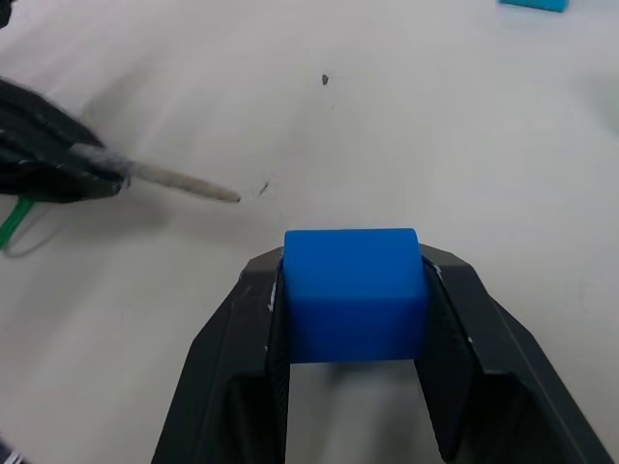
### Tell me by how much the spot at pixel (15, 265) is farther from the camera than the spot at pixel (286, 342).
0.056 m.

### Which one is closer up, the spot at pixel (73, 173) or the dark blue block at pixel (354, 292)?
The dark blue block at pixel (354, 292).

### From the camera, how far is the spot at pixel (472, 446)?
0.065 m.

### Farther one, the spot at pixel (69, 131) or the spot at pixel (389, 250)?
The spot at pixel (69, 131).

### Can you estimate how far the spot at pixel (462, 311) is from the dark blue block at pixel (354, 292)?
0.020 m.

### Tell me the distance between the camera and the spot at pixel (462, 311).
0.065 m.

### How far would I have to move to get from the spot at pixel (73, 173) to the spot at pixel (15, 265) in a straight line?
0.052 m.

